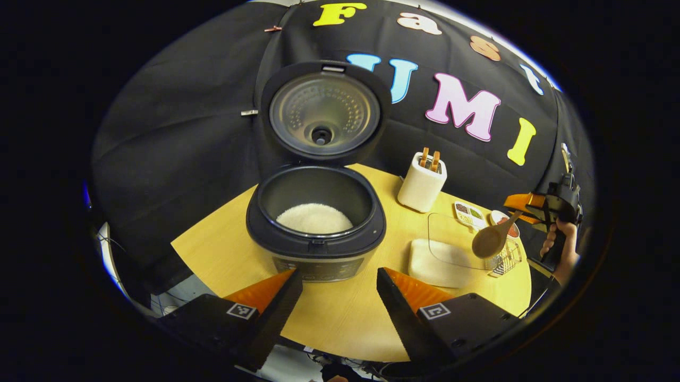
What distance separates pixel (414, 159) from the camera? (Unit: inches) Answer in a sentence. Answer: Looking through the camera, pixel (414, 159) is about 20.7 inches away.
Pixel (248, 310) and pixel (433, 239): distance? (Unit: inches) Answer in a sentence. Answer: From pixel (248, 310) to pixel (433, 239) it is 19.8 inches.
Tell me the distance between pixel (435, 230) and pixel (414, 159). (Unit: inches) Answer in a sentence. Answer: A straight line from pixel (435, 230) to pixel (414, 159) would be 10.8 inches long.
